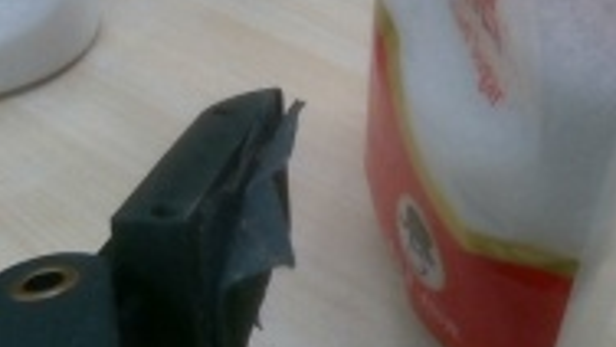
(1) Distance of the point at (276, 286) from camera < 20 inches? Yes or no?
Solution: yes
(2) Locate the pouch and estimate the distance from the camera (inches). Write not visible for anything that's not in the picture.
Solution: (552, 8), 3.6 inches
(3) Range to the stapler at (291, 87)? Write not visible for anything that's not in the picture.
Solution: not visible
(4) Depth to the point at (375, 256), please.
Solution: 8.1 inches
